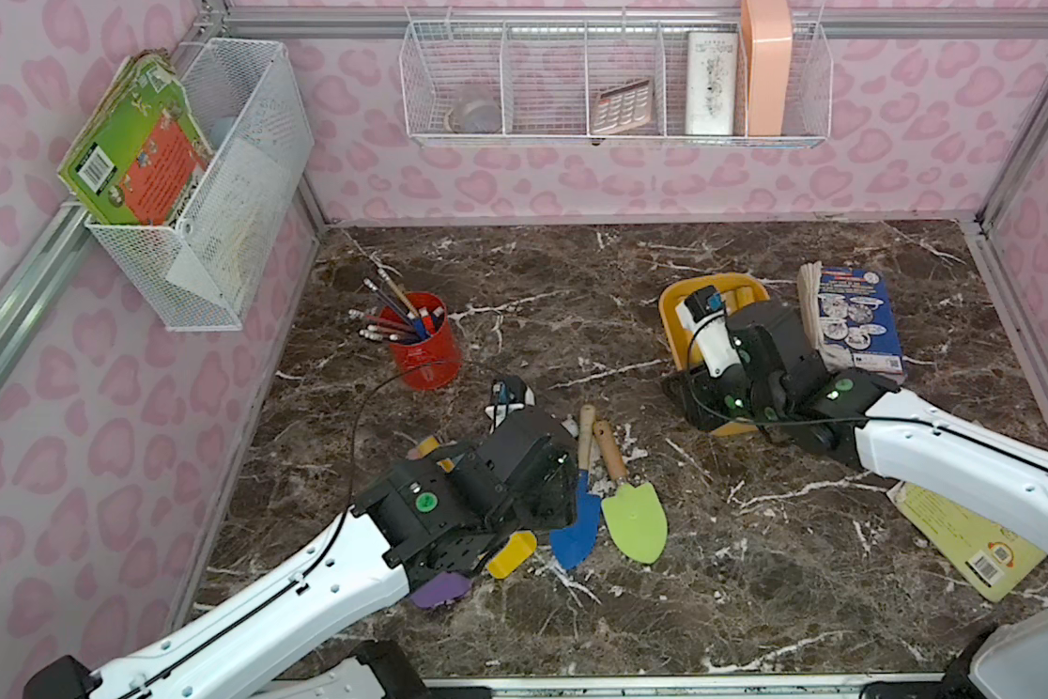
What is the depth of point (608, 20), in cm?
95.0
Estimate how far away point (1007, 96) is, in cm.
109.1
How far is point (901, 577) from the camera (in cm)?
84.8
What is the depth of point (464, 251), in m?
1.201
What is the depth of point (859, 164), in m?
1.197
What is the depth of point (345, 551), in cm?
48.6
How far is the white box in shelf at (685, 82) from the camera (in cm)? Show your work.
Edge pixels: (685, 31), (685, 134)
Actual size: about 13.6 cm
Apparent size = 134 - 31 = 103 px
Focal length: about 700 px
Distance from the camera = focal length * actual size / apparent size = 700 * 13.6 / 103 = 92.4 cm
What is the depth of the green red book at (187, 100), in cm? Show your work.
Edge pixels: (159, 50), (215, 149)
Actual size: about 13.3 cm
Apparent size = sqrt((215 - 159)^2 + (149 - 50)^2) = 114 px
Distance from the camera = focal length * actual size / apparent size = 700 * 13.3 / 114 = 81.7 cm
